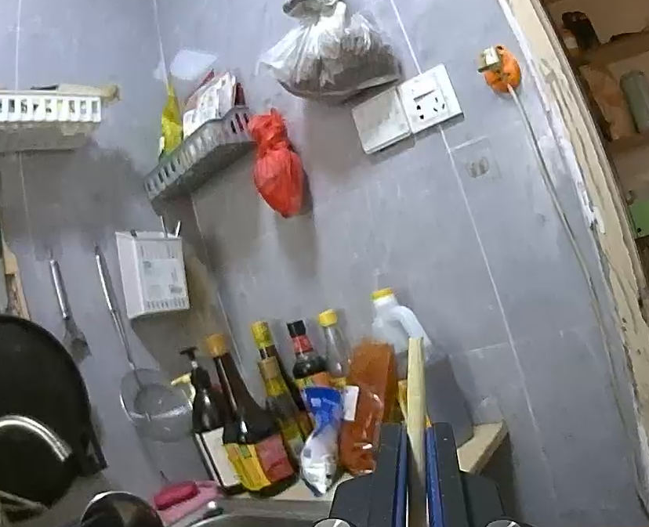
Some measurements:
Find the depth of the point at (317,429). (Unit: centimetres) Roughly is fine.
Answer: Roughly 70 cm.
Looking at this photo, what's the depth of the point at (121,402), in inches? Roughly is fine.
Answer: Roughly 31 in.
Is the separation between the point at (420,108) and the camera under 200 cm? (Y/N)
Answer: Y.
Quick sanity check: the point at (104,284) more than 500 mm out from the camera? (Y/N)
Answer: Y.
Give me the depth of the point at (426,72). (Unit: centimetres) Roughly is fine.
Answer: Roughly 68 cm.
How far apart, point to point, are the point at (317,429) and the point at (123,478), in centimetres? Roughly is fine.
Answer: Roughly 37 cm.
